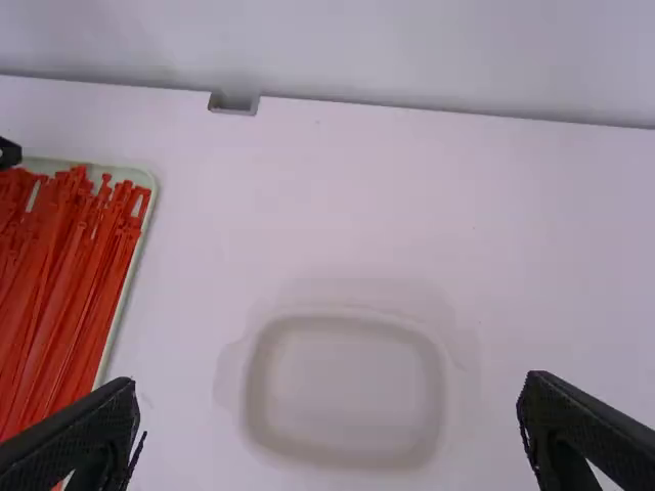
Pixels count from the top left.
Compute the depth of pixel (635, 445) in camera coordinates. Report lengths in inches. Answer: 2.4 inches
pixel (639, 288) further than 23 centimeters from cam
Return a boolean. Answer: true
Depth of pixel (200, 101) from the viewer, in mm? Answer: 520 millimeters
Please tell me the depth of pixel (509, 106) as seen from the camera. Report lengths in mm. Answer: 506 millimeters
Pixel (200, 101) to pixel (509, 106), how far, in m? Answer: 0.397 meters
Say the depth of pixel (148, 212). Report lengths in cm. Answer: 45.9 centimeters
